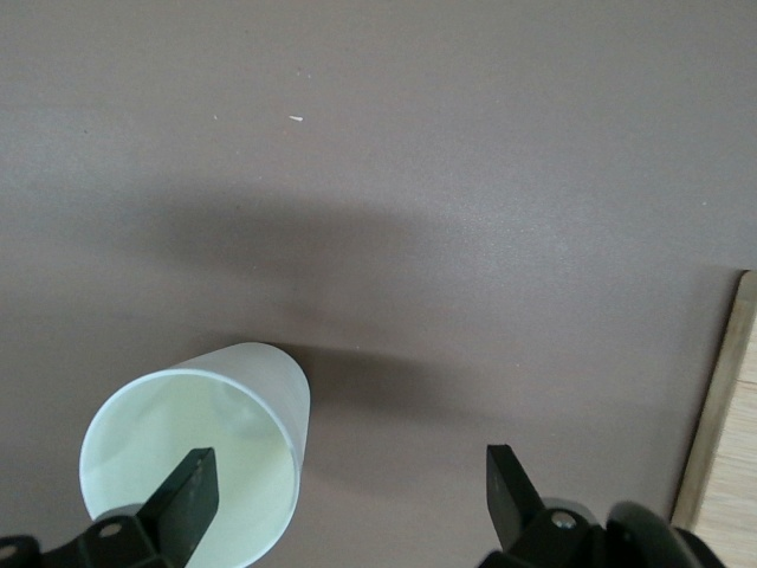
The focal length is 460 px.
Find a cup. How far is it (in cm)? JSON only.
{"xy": [161, 420], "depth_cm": 19.7}
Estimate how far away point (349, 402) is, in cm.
23.3
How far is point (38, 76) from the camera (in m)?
0.22
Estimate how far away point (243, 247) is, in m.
0.23
